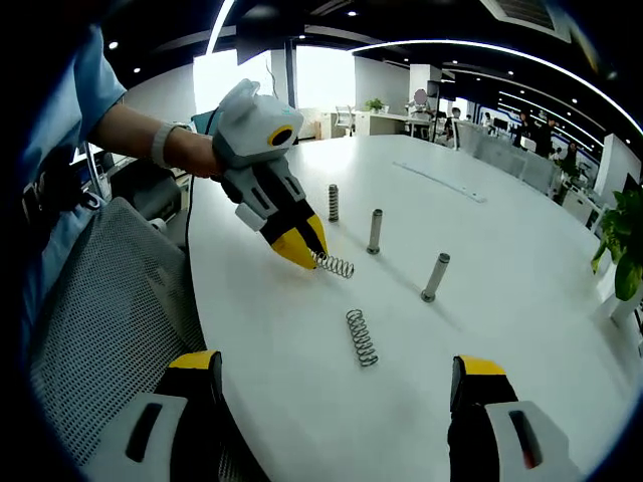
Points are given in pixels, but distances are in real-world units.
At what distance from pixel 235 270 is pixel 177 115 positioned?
4.593m

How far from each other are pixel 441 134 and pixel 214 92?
4219 mm

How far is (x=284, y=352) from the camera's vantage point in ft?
0.560

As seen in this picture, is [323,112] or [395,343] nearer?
[395,343]

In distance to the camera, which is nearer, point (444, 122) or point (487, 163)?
point (487, 163)

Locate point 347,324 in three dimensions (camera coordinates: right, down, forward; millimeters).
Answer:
(16, 65, 192)

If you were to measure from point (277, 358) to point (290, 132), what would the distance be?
0.208m

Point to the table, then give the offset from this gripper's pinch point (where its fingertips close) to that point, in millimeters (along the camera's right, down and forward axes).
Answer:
[263, 365], offset (-61, 33, 35)

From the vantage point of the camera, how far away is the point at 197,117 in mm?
1639

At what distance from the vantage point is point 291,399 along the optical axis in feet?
0.455

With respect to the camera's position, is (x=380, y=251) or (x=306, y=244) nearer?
(x=306, y=244)

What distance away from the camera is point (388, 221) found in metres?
0.326

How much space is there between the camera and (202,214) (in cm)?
37.4

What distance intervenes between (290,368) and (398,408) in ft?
0.310

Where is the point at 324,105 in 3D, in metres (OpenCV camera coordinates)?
(-0.134, -3.236, 3.790)

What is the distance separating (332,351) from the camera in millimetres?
171

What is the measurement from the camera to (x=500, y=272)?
0.760ft

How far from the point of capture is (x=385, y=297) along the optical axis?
0.215 metres
